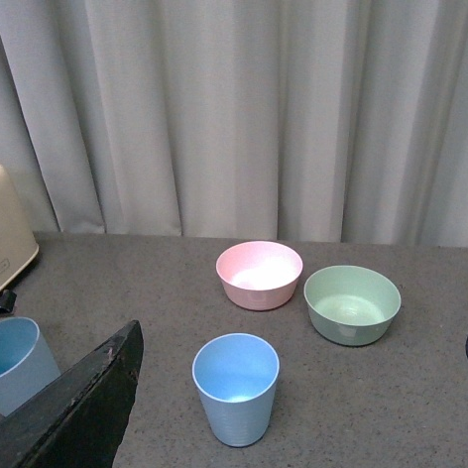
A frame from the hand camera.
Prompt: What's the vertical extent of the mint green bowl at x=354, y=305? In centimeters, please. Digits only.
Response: 4.6

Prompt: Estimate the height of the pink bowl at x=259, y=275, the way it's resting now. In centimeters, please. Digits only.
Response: 4.6

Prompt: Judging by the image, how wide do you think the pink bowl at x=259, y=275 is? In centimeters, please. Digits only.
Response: 11.1

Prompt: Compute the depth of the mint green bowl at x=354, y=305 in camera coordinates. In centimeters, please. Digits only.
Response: 53.4

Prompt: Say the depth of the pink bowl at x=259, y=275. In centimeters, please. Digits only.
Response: 59.3

